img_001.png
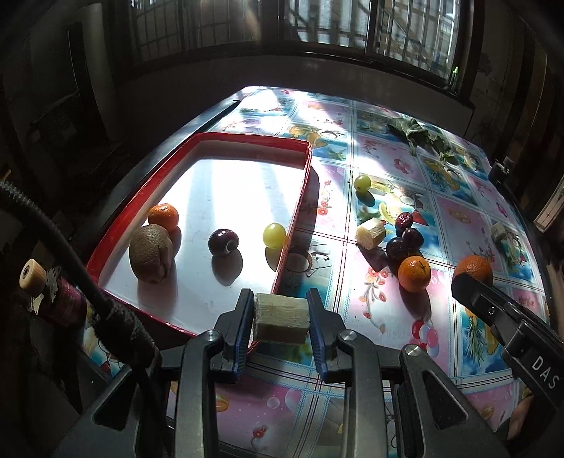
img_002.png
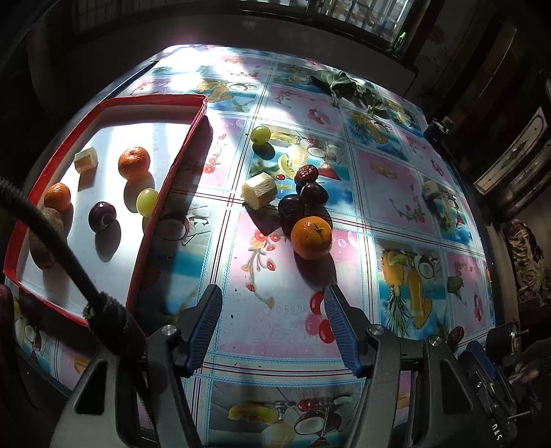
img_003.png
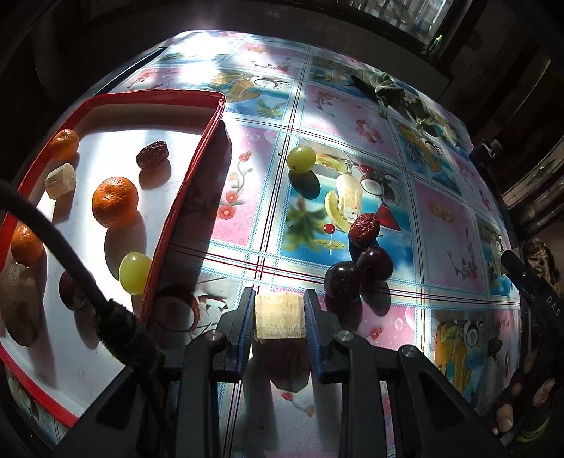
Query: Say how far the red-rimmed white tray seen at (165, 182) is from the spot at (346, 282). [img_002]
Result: I get 0.183m.
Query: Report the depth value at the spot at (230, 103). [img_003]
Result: Estimated at 0.211m.
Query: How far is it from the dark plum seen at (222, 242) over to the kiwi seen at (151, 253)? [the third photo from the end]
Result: Approximately 0.068m.
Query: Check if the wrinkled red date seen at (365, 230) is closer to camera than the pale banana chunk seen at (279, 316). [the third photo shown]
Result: no
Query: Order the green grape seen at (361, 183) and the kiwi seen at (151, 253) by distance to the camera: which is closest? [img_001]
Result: The kiwi, it seems.
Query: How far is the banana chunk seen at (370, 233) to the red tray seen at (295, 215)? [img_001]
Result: That's roughly 0.079m.
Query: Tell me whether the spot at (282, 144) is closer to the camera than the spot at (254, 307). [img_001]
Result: no
